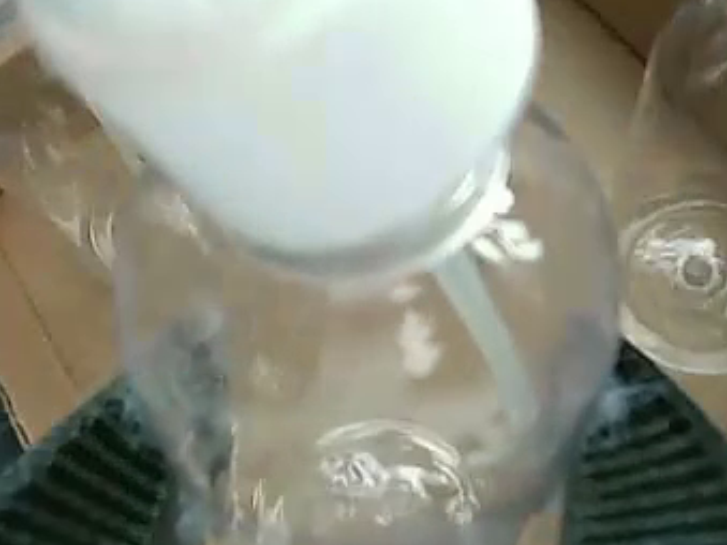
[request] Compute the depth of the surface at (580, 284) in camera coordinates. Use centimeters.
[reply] Maybe 10 centimeters.
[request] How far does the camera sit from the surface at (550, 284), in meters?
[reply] 0.09 meters, roughly.
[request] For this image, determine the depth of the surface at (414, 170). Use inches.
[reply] 3 inches from the camera.
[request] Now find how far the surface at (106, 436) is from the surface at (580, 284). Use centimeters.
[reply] Approximately 5 centimeters.
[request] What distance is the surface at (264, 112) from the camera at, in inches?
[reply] It's 3 inches away.
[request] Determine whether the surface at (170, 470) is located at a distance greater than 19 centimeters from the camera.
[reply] Nope.
